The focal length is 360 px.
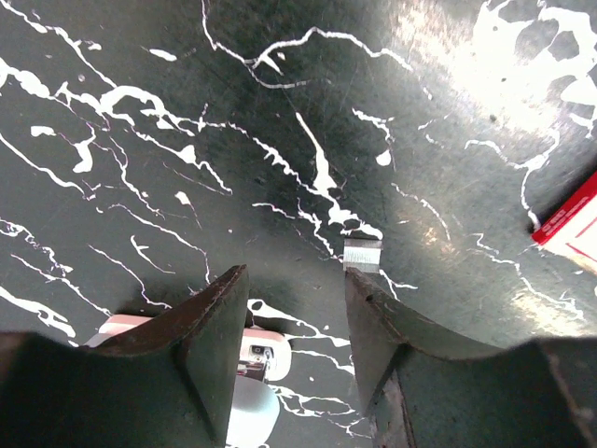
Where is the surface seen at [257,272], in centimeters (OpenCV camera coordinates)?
(-2.1, 2.2, 17.9)

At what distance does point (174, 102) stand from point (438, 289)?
0.470 feet

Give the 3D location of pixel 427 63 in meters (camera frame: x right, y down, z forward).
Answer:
(0.046, -0.059, 0.130)

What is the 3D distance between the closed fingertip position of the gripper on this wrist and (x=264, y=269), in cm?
3.3

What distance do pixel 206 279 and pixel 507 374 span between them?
161mm

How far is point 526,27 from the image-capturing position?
4.79 inches

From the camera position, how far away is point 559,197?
145 mm

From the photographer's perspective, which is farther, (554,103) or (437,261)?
(437,261)

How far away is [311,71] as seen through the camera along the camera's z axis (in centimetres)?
13.6

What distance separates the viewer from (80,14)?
0.450 feet

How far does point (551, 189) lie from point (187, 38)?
0.505ft

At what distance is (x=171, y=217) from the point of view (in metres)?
0.172

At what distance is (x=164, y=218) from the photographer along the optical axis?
0.173m

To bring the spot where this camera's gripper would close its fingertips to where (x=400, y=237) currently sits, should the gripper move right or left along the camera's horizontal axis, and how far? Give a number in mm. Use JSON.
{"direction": "right", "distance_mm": 47}

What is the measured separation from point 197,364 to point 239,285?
0.054m

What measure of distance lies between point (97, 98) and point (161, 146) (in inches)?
1.25

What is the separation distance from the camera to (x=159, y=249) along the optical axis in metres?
0.181

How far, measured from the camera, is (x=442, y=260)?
16.4cm

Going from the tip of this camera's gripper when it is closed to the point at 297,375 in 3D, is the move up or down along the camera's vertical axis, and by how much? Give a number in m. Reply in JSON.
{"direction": "down", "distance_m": 0.065}

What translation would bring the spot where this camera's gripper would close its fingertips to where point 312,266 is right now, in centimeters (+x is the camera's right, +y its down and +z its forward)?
(0.8, -0.1, 2.4)

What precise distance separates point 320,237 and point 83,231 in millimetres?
119

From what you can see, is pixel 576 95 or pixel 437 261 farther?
pixel 437 261

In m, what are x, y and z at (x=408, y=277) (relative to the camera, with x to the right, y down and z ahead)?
(0.051, 0.023, 0.170)

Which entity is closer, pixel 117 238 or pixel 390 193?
pixel 390 193

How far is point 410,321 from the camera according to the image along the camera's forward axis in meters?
0.089

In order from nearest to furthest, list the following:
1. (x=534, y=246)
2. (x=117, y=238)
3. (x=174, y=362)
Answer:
(x=174, y=362) < (x=534, y=246) < (x=117, y=238)

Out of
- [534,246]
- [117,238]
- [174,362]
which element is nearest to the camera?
[174,362]
